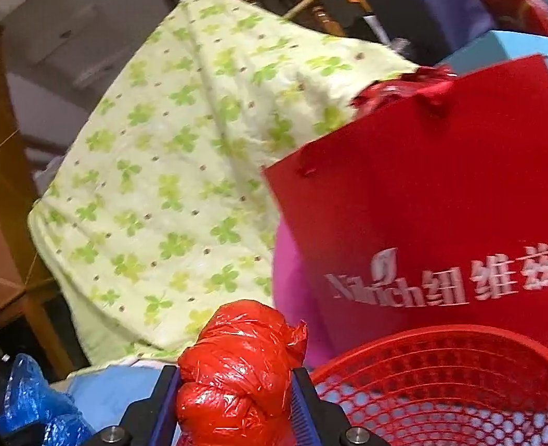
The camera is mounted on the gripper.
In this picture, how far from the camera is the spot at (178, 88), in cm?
Roughly 113.1 cm
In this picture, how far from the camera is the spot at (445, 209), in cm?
Roughly 21.0 cm
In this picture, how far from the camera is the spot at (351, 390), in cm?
Roughly 24.5 cm
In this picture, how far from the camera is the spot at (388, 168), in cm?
Roughly 22.4 cm
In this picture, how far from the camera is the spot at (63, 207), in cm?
Roughly 110.8 cm
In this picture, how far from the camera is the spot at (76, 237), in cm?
Roughly 108.2 cm
